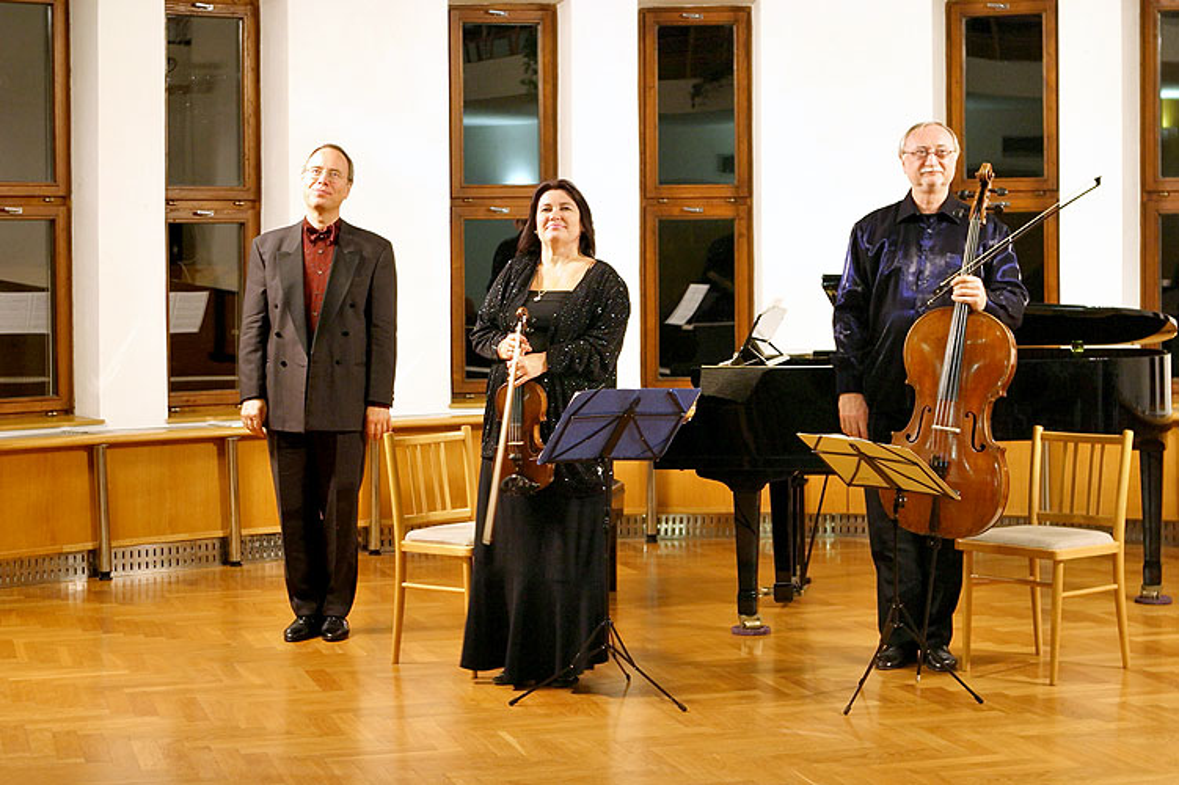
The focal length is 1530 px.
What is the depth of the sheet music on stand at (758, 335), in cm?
578.1
